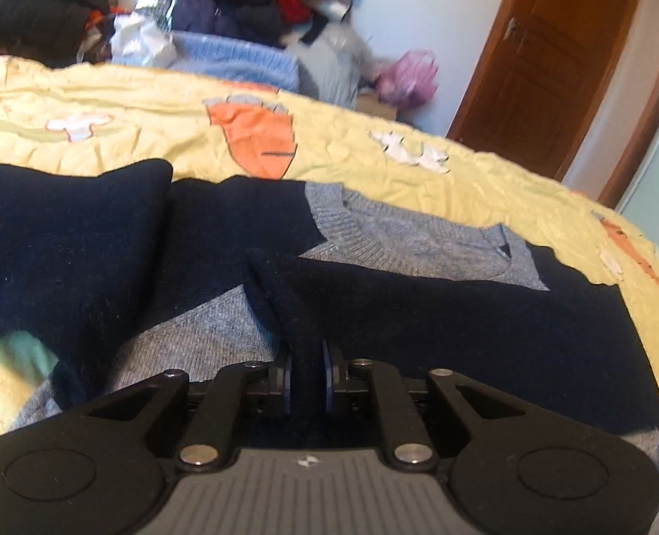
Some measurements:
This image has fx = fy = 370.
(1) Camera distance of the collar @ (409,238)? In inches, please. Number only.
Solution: 9.7
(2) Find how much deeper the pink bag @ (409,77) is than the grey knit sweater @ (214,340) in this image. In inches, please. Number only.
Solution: 56.6
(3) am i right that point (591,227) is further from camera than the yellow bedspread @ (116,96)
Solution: Yes.
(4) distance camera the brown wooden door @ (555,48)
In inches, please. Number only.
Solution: 60.9
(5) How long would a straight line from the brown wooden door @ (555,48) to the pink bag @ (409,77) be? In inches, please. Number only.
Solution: 40.1
